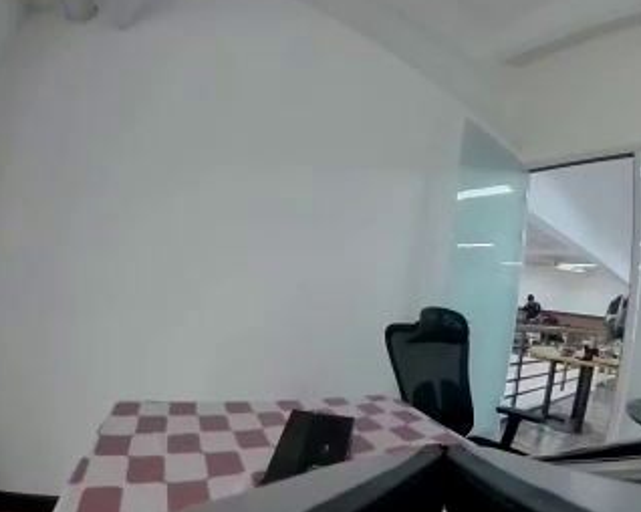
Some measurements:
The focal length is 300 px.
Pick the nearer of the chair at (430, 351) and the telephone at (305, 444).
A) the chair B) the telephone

B) the telephone

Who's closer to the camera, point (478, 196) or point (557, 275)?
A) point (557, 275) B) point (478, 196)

B) point (478, 196)

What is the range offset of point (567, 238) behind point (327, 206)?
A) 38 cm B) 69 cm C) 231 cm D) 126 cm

A) 38 cm

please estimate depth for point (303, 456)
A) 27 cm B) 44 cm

B) 44 cm

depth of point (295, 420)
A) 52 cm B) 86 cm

A) 52 cm

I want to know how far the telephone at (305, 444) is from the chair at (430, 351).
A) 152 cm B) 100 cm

B) 100 cm

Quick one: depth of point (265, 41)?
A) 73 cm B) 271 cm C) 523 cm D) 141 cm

D) 141 cm

